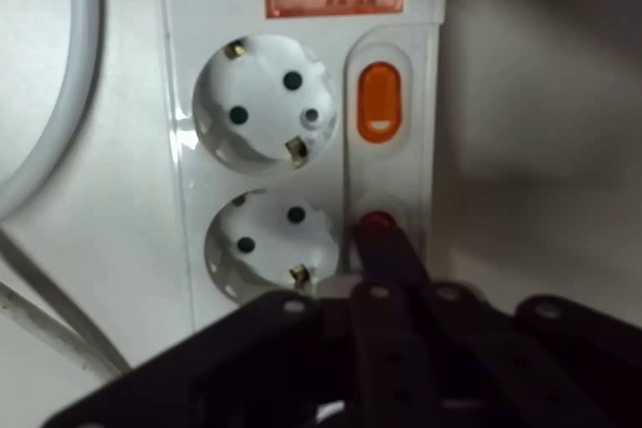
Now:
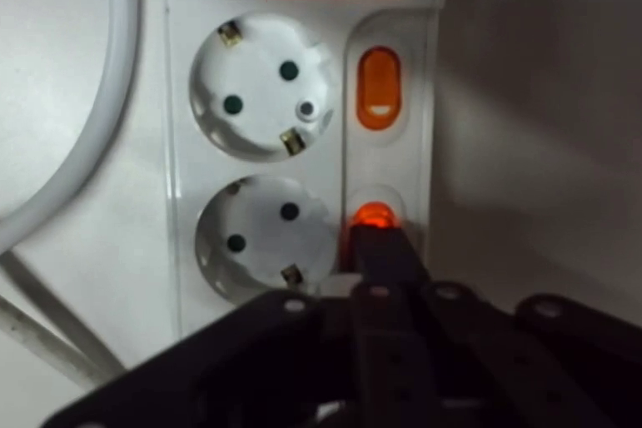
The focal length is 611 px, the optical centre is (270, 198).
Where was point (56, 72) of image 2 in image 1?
[34, 66]
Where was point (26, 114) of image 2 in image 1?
[7, 105]
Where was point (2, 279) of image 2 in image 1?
out of view
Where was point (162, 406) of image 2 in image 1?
on the gripper
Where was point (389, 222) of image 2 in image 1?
moved
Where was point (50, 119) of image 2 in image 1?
[30, 110]
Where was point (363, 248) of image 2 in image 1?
on the gripper
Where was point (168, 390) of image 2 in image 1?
on the gripper
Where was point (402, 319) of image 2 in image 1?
on the gripper
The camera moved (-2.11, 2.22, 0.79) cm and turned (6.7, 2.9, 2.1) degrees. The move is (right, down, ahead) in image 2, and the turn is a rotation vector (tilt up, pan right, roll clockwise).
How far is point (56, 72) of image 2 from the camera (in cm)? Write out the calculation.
Match in image 1: (34, 66)
Lens distortion: small
Corrected for the turn = (34, 66) rotated by (-6.7, -2.9, -2.1) degrees = (-1, 147)
Disparity in y = 147 − 72 = 75 px
Pixels from centre = 147 − 198 = -51 px
Depth = (focal length × move down − pixels from centre × move ahead) / disparity = (611 × 2.22 − (-51) × 0.79) / 75 = (1356.42 − (-40.29)) / 75 = 1396.71 / 75 = 18.6 cm
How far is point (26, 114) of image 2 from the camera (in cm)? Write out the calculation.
Match in image 1: (7, 105)
Lens distortion: small
Corrected for the turn = (7, 105) rotated by (-6.7, -2.9, -2.1) degrees = (-30, 186)
Disparity in y = 186 − 114 = 72 px
Pixels from centre = 186 − 198 = -12 px
Depth = (focal length × move down − pixels from centre × move ahead) / disparity = (611 × 2.22 − (-12) × 0.79) / 72 = (1356.42 − (-9.48)) / 72 = 1365.9 / 72 = 19.0 cm
